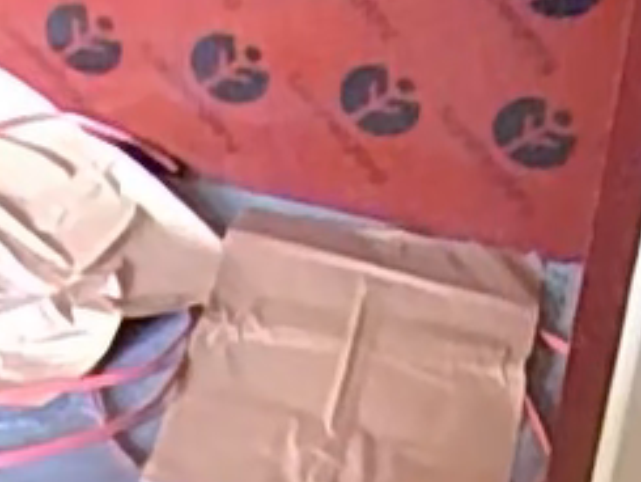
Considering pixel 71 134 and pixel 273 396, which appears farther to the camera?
pixel 71 134

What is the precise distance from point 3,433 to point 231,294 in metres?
0.235

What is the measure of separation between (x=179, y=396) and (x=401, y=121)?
320 mm

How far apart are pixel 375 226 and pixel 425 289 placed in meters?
0.107

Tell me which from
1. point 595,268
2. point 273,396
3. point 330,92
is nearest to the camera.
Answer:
point 595,268

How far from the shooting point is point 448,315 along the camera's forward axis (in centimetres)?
135.5

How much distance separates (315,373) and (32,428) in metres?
0.228

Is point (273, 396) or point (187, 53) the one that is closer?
point (273, 396)

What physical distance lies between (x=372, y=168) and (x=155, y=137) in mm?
213

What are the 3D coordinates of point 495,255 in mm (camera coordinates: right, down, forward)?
(156, 13, 1426)

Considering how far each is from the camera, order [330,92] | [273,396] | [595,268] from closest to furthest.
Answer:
1. [595,268]
2. [273,396]
3. [330,92]

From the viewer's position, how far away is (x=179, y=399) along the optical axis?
1279mm

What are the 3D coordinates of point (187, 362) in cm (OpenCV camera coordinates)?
(-10.8, 9.9, 130.7)

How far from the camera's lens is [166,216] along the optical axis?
4.751 ft

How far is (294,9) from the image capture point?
54.13 inches

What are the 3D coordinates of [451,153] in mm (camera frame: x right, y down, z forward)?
(114, -76, 1404)

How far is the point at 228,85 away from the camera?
144.4cm

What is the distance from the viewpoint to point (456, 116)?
139.4 cm

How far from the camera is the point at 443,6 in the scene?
1331mm

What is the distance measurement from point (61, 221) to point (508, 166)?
40.0 cm

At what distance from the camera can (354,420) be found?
128.0cm

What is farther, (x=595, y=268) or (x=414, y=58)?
(x=414, y=58)

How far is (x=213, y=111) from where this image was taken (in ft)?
4.792
